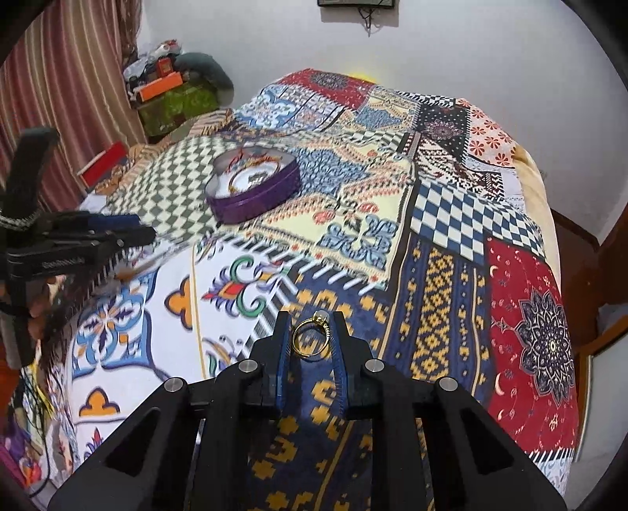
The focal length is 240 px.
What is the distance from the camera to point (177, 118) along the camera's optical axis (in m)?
1.020

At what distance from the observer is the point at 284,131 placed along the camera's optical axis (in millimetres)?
431

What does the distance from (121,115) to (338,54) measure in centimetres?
151.3

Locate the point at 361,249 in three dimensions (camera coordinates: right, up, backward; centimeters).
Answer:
(4.0, 0.7, -17.2)

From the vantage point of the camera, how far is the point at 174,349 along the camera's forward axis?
116mm

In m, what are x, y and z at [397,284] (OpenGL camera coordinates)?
(0.062, -0.017, -0.155)

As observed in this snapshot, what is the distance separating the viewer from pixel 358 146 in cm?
31.5

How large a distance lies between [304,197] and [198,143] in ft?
0.786

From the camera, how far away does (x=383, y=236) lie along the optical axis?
0.181 metres

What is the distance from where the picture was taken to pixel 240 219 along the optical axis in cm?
22.5

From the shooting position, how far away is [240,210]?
0.718 feet

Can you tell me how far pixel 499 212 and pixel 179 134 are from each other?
1228 millimetres

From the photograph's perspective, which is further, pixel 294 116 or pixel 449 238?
pixel 294 116

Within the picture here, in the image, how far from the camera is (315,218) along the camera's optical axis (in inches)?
7.34

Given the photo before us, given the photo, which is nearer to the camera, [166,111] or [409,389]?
[409,389]

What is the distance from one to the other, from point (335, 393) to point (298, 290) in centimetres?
6.6

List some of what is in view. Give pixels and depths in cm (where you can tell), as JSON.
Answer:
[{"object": "bedspread", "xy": [440, 283], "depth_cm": 16.9}, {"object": "tin", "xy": [255, 201], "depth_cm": 22.0}, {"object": "gold ring", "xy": [310, 341]}, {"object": "striped curtain", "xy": [67, 79]}]

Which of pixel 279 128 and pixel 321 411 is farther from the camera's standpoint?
pixel 279 128
